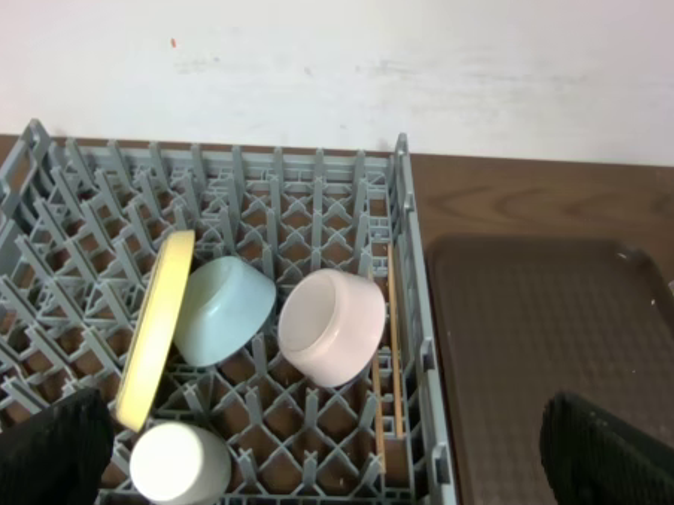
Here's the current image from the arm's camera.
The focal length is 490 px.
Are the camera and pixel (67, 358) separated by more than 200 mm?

yep

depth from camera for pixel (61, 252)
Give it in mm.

about 598 mm

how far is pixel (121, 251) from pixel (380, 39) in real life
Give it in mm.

about 416 mm

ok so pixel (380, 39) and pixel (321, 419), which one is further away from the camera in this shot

pixel (380, 39)

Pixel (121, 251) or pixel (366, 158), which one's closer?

pixel (121, 251)

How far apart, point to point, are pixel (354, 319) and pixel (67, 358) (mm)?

about 316 mm

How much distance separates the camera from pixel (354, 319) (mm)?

about 445 mm

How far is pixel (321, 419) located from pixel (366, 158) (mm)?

about 369 mm

